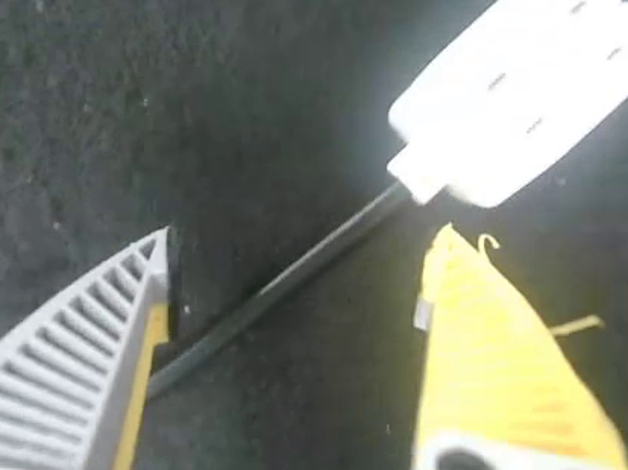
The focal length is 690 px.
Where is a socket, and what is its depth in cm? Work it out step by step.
Location: (533, 81)
Opposite edges: (464, 30), (571, 148)
Span in pixels = √((571 - 464)² + (148 - 30)²) = 159 px
Actual span ≈ 3.2 cm
Distance from the camera = focal length × actual span / span in pixels = 690 × 3.2 / 159 = 13.9 cm
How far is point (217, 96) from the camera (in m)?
0.149
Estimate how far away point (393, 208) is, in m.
0.153
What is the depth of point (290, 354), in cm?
14.9
